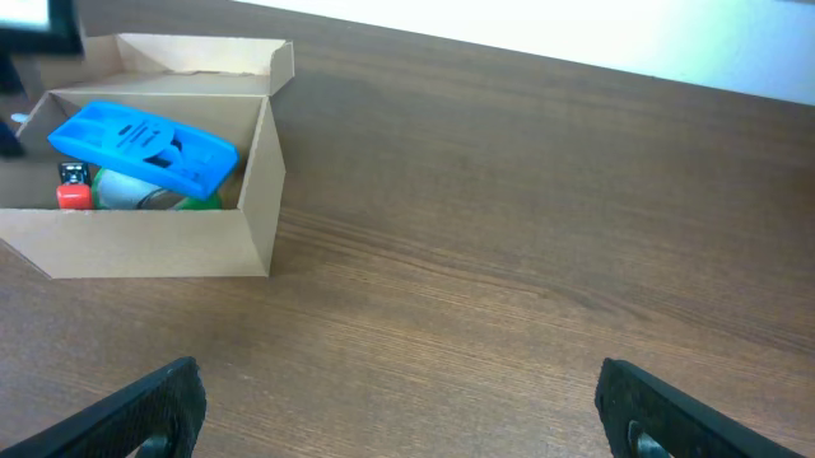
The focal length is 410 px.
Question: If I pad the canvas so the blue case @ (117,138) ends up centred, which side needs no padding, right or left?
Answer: Right

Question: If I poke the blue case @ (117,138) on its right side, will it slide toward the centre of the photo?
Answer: No

